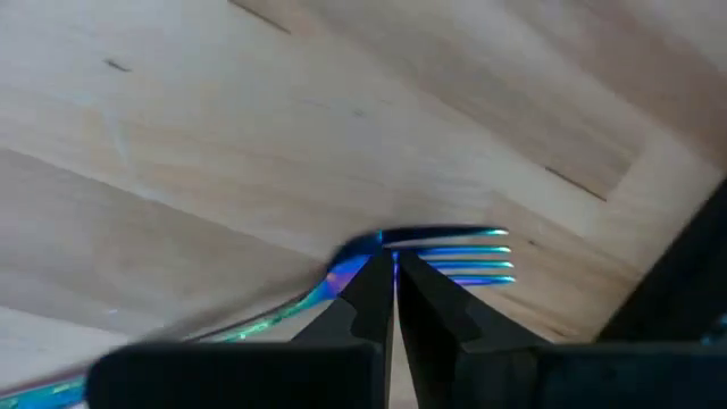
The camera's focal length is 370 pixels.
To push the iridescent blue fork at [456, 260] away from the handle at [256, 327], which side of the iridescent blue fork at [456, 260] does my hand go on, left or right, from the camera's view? left
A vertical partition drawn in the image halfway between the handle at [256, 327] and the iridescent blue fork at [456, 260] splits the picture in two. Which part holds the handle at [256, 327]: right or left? left
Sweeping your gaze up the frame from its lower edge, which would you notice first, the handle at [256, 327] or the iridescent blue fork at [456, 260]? the handle
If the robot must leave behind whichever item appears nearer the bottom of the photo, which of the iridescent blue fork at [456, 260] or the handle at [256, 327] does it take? the iridescent blue fork
